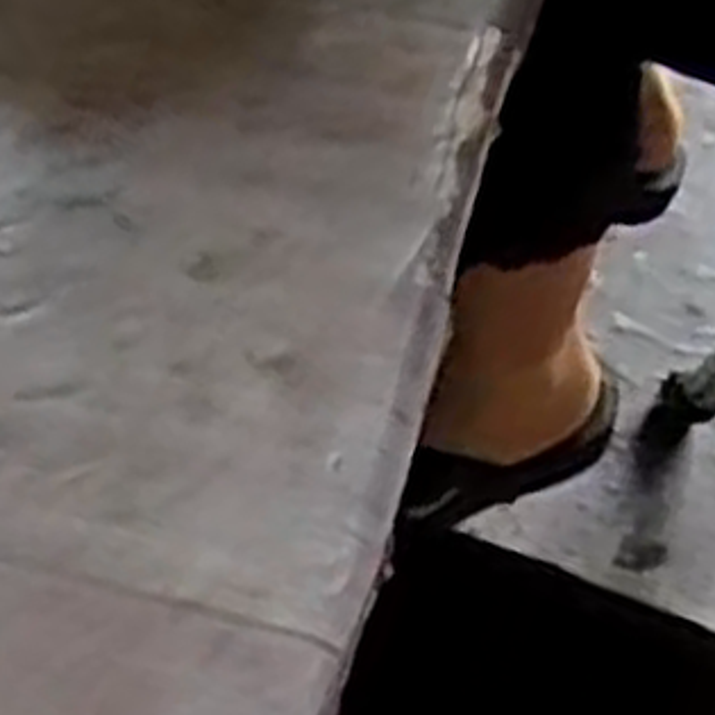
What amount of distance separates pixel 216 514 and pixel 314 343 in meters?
0.034

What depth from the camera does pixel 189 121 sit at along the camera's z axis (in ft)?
0.947

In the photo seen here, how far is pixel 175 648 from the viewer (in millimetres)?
232

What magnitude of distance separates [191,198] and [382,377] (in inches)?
1.86

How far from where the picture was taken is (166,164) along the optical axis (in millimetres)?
282

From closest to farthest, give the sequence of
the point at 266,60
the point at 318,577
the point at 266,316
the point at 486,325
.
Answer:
the point at 318,577 → the point at 266,316 → the point at 266,60 → the point at 486,325

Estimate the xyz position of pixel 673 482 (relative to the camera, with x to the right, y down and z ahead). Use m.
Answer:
(0.210, 0.082, 1.112)

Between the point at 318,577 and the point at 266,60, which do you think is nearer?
the point at 318,577

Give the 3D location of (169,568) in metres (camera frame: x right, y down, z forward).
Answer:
(-0.027, 0.030, 0.239)

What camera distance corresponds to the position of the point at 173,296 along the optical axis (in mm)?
265

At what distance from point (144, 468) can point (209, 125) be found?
0.230 ft

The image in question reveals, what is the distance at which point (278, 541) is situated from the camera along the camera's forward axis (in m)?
0.243

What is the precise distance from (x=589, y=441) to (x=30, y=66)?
2.016 ft

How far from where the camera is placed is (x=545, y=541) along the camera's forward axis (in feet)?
3.582

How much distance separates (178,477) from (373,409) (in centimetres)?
3.2

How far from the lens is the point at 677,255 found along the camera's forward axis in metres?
1.202

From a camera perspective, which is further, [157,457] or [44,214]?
[44,214]

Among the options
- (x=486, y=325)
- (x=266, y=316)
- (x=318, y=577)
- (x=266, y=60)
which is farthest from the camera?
(x=486, y=325)

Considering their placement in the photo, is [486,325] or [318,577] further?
[486,325]

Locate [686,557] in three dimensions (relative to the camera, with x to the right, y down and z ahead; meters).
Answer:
(0.215, 0.129, 1.095)

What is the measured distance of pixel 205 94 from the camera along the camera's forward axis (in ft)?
0.958

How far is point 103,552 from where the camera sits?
24.0 cm

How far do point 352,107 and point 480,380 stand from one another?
1.755 ft
